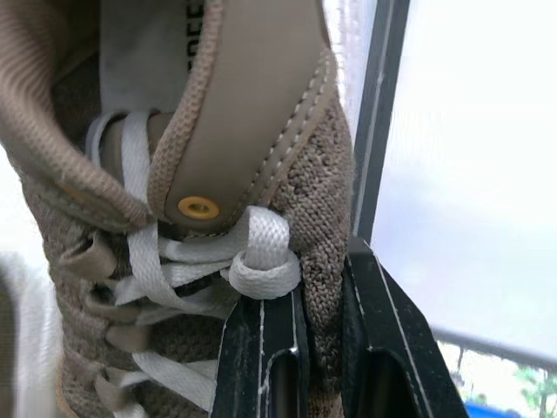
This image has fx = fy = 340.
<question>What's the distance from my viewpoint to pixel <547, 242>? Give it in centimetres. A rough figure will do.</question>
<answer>Approximately 64 cm.</answer>
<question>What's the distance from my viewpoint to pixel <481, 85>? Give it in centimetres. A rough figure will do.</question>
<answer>Approximately 64 cm.</answer>
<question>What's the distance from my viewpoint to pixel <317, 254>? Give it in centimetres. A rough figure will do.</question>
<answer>Approximately 7 cm.</answer>
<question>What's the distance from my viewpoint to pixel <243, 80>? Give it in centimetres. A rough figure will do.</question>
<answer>Approximately 6 cm.</answer>
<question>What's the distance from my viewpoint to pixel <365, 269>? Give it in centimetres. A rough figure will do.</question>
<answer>Approximately 7 cm.</answer>
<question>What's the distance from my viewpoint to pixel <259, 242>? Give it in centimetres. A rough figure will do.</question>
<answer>Approximately 6 cm.</answer>
